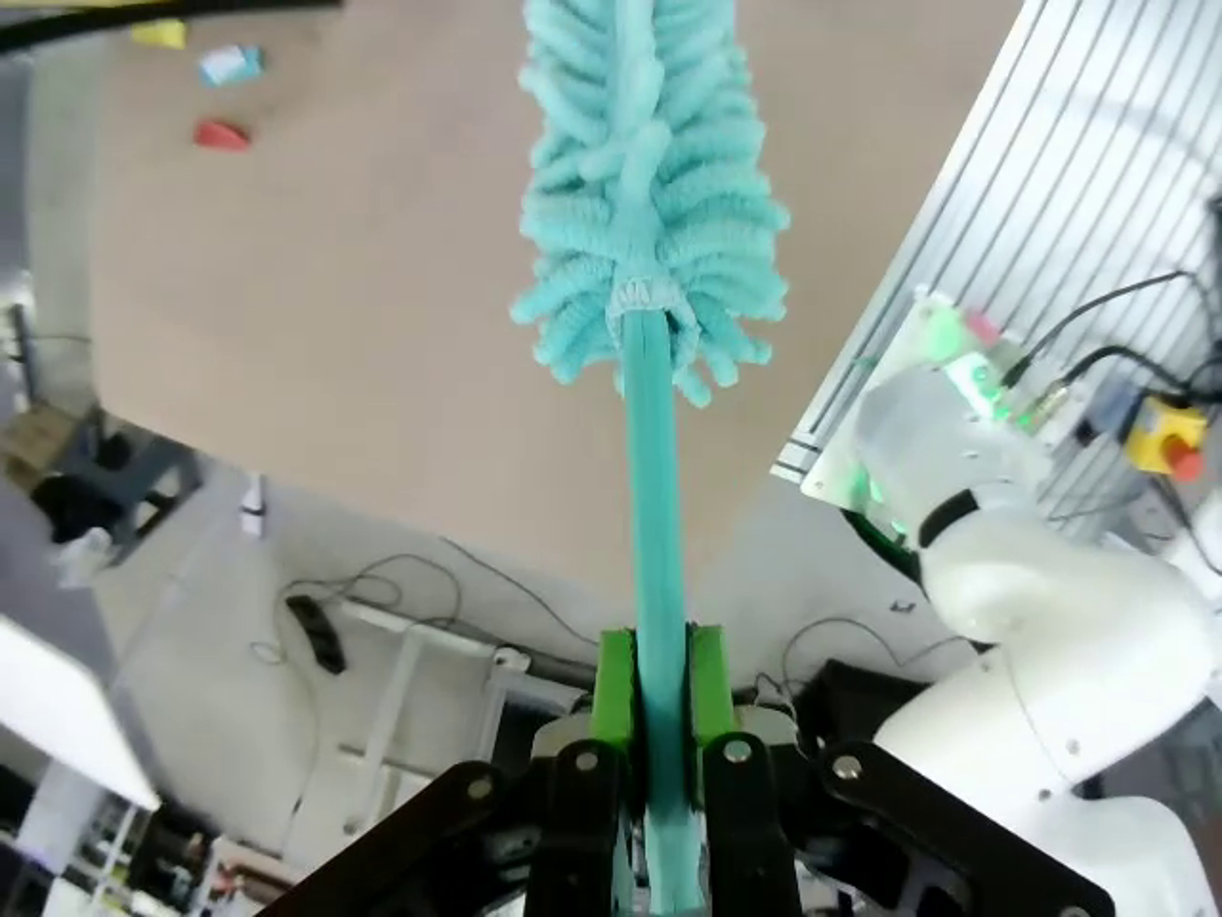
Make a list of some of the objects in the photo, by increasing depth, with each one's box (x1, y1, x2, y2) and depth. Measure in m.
yellow block: [130, 19, 187, 50], 0.344 m
light blue block: [199, 44, 263, 88], 0.362 m
red block: [193, 120, 250, 151], 0.388 m
yellow block: [1125, 395, 1207, 476], 0.573 m
cardboard box: [0, 403, 78, 493], 1.568 m
black power strip: [284, 594, 348, 676], 2.108 m

